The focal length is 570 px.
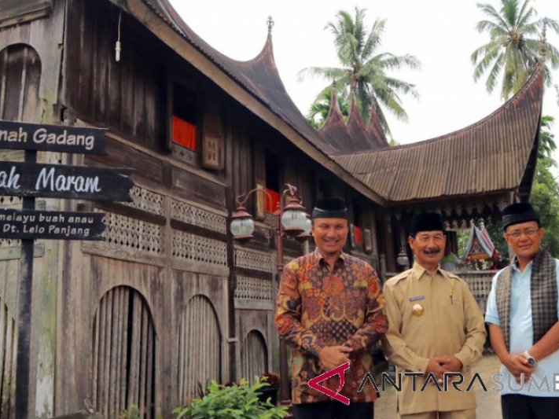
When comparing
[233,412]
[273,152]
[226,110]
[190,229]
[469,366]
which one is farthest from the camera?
[273,152]

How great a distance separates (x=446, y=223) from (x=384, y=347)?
16894 millimetres

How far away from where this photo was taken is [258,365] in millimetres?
9310

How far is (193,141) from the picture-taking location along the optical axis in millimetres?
8114

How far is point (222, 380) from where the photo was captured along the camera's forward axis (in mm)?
8103

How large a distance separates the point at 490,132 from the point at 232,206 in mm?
10351

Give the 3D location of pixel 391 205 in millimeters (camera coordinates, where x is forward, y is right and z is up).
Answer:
(15387, 2987, 105)

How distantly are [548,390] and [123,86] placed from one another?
17.8ft

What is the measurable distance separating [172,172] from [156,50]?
1.55 meters

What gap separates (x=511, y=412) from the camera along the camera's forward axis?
3.15 m

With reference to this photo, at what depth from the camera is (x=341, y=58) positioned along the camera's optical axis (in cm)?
3328

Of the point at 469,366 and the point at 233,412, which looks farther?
the point at 233,412

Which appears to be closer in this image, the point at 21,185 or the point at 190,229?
the point at 21,185

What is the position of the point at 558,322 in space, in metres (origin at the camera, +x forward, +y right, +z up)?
(3.08, 1.49, -0.60)

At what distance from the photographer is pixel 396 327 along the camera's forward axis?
3.25 m

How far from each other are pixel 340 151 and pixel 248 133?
11092mm

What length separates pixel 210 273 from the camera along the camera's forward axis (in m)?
7.97

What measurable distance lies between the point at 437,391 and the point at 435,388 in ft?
0.07

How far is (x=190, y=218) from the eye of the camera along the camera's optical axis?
7658mm

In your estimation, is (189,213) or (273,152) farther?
(273,152)

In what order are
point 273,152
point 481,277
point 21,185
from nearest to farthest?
point 21,185 < point 273,152 < point 481,277

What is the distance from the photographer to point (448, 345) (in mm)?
3178

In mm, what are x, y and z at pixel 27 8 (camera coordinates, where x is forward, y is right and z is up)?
(5977, -2640, 2105)
